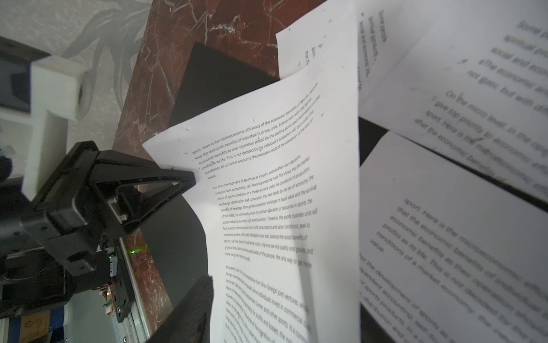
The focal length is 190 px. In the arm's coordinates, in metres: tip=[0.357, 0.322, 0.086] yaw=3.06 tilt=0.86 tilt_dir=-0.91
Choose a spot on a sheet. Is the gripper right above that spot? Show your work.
Sheet: at (271, 160)
Going straight down, the gripper lands at: (320, 252)
Error right in the image ≈ -0.040 m
Error up in the image ≈ 0.071 m
Image right, in the arm's axes = (cos(yaw), sin(yaw)) = (cos(3.06), sin(3.06)) = (-0.997, 0.082)
Image up, in the arm's axes = (-sin(yaw), cos(yaw)) = (-0.082, -0.997)
Move = error right · image right + error up · image up = -0.040 · (-0.997, 0.082) + 0.071 · (-0.082, -0.997) = (0.034, -0.074) m
Target = tip + move = (0.357, 0.322) + (0.034, -0.074) = (0.391, 0.248) m
Length of the move = √(0.034² + (-0.074)²) = 0.081 m
Lined up (within 0.02 m)? 0.081 ≥ 0.02, so no
